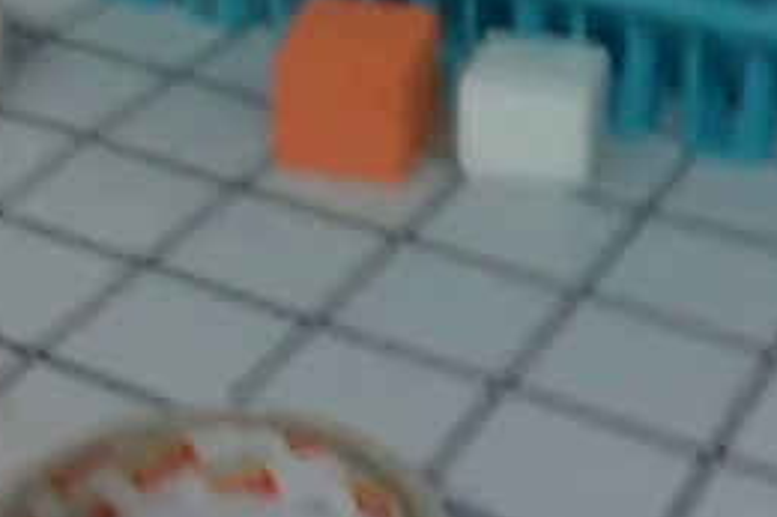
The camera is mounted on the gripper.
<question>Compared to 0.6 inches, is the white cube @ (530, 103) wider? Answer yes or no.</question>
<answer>yes</answer>
